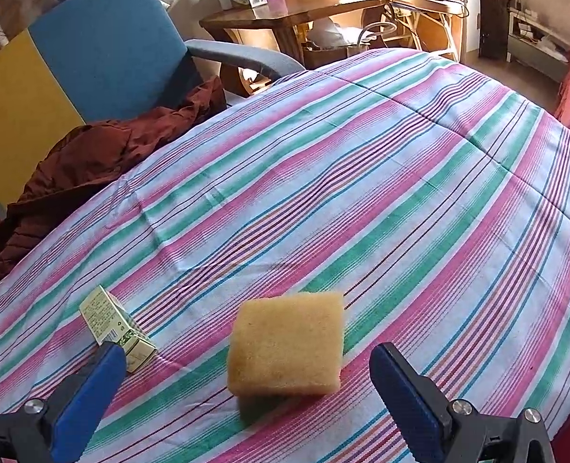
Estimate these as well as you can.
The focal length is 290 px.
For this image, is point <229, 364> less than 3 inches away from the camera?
no
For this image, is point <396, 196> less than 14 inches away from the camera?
yes
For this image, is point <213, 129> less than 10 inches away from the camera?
no
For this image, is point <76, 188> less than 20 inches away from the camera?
yes
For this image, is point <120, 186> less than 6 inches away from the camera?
no
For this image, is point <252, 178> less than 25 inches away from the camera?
yes
